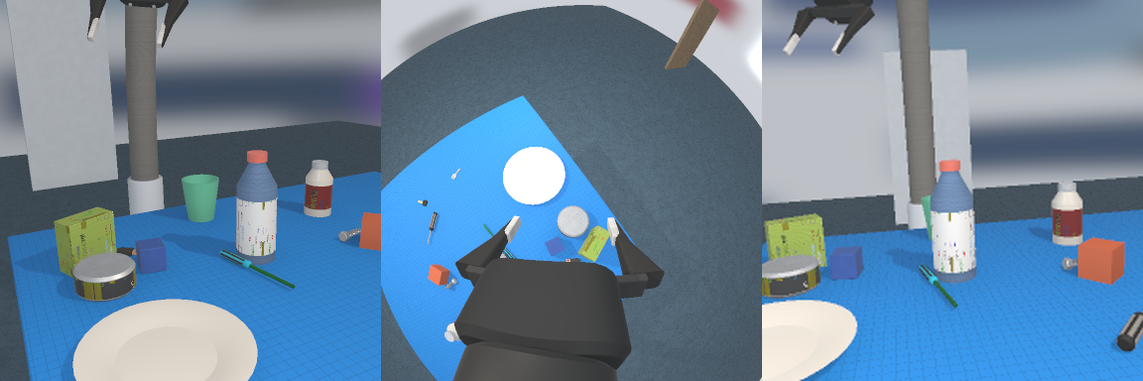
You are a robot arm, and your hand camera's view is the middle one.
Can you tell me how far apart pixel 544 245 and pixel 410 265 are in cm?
49.7

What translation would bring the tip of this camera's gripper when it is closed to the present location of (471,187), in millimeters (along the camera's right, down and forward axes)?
(-311, -41, 333)

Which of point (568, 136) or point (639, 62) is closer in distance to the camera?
point (568, 136)

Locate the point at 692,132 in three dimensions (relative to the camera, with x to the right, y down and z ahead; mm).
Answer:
(1278, -618, 1494)

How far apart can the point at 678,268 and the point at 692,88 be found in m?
2.390

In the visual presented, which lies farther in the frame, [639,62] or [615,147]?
[639,62]

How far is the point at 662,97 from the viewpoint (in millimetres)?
1620

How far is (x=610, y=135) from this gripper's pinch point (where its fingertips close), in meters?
1.315

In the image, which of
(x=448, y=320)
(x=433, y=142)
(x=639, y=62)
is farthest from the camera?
(x=639, y=62)

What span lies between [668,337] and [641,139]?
1.628 meters

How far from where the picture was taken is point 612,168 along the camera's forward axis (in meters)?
1.255

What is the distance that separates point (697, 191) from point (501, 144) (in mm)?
1506

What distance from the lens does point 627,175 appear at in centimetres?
124.4

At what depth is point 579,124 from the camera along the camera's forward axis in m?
1.361

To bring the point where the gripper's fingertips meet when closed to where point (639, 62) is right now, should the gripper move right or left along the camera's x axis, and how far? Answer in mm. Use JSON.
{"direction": "right", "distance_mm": 920}

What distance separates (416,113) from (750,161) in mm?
4254

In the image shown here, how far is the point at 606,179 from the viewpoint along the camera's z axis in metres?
1.222

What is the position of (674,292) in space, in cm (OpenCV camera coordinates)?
(73.4, 74.0, 98.2)

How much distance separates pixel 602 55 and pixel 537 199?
2278 millimetres

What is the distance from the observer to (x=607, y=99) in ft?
4.911

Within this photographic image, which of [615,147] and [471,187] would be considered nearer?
[471,187]

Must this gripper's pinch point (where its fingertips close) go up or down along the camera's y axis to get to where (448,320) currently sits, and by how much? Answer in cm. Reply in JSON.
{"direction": "down", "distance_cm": 37.4}

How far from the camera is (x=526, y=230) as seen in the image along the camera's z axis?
0.475 meters

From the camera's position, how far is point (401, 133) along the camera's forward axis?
122.7 centimetres

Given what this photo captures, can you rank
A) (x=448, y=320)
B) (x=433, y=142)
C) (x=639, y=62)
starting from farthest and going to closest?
(x=639, y=62)
(x=433, y=142)
(x=448, y=320)

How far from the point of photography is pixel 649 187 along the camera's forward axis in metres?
1.229

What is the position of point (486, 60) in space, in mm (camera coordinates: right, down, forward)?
(-1101, -1651, 1648)
